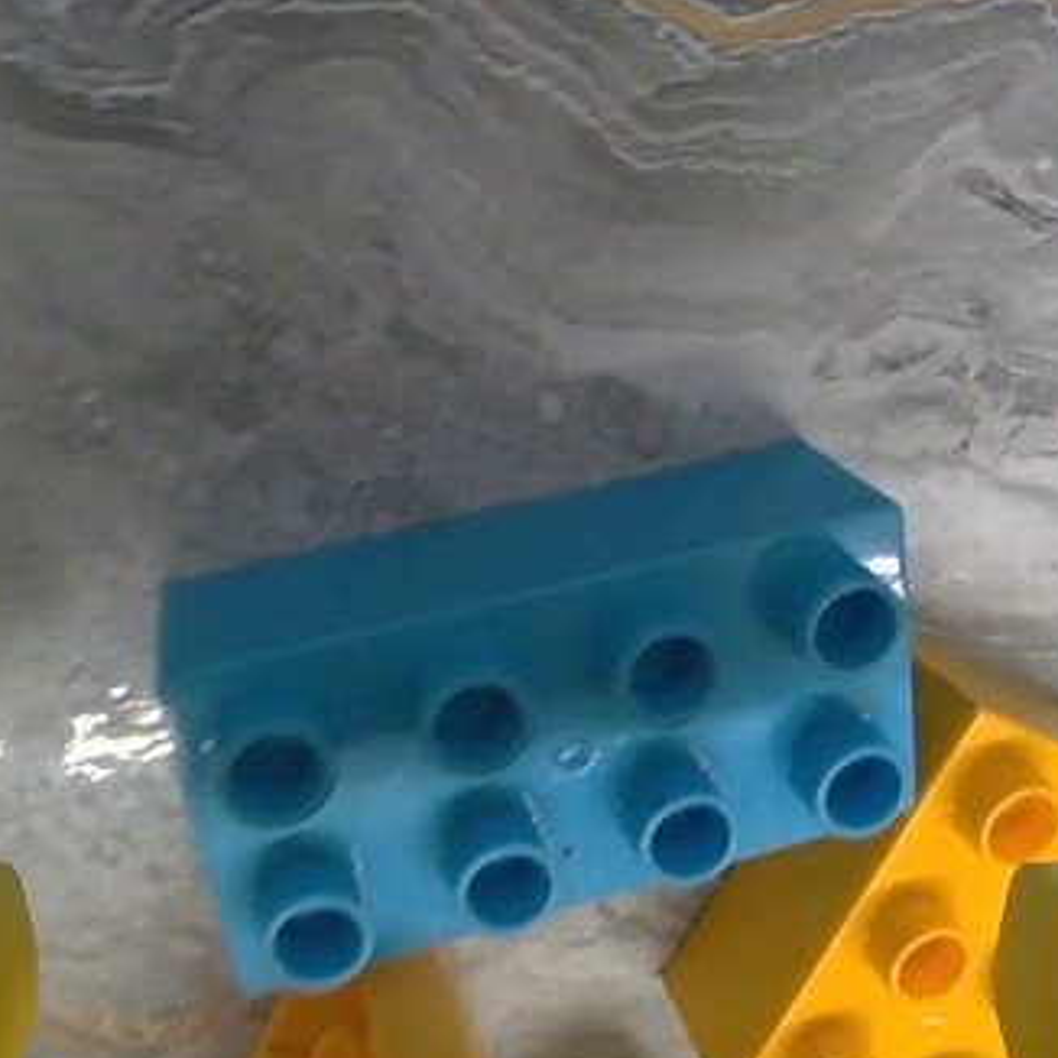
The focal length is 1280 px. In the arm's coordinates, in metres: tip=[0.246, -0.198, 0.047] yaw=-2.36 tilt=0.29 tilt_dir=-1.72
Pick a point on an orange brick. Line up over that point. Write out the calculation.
Orange brick: pixel (936, 923)
Going straight down, the gripper lands at: (478, 841)
Error right in the image ~ 0.045 m
Error up in the image ~ -0.016 m
Image right, in the arm's axes = (cos(yaw), sin(yaw)) = (cos(-2.36), sin(-2.36)) = (-0.710, -0.704)
Image up, in the arm's axes = (-sin(yaw), cos(yaw)) = (0.704, -0.710)
Move = error right * image right + error up * image up = 0.045 * (-0.710, -0.704) + (-0.016) * (0.704, -0.710) = (-0.043, -0.020) m
Target = tip + move = (0.246, -0.198) + (-0.043, -0.020) = (0.203, -0.218) m
Distance to move = sqrt((-0.043)**2 + (-0.020)**2) = 0.047 m
Already lined up (within 0.02 m)? 0.047 >= 0.02, so no
